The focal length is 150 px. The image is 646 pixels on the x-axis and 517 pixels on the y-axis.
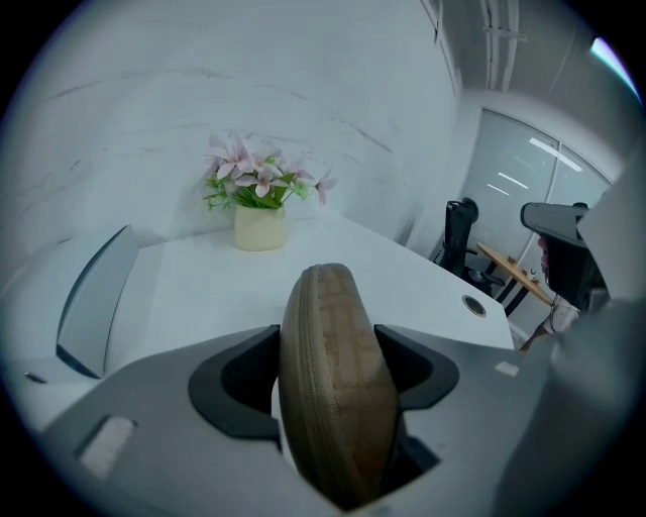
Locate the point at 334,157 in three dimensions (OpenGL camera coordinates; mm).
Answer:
(32, 292, -399)

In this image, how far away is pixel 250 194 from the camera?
0.696 ft

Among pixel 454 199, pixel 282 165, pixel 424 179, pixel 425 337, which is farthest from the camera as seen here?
pixel 454 199

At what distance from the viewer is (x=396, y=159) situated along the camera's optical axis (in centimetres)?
61.1

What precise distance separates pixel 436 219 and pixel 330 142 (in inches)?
74.40

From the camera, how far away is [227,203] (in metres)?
0.23

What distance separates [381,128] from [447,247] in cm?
104.4

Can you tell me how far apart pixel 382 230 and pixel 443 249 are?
0.65 meters

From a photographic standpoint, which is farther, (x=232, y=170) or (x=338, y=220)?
(x=338, y=220)

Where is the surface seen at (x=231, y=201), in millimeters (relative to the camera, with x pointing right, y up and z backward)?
(-154, 92, -224)

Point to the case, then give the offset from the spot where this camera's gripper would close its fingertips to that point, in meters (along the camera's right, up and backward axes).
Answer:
(338,389), offset (-0.001, -0.005, 0.056)

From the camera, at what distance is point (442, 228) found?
1.62 metres

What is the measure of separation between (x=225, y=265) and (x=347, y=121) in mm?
482

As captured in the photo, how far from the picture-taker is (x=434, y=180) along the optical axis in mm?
1255

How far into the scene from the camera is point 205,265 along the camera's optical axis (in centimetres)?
20.5

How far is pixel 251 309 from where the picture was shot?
6.64 inches

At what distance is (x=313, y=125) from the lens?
1.000 feet

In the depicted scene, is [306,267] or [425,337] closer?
[425,337]
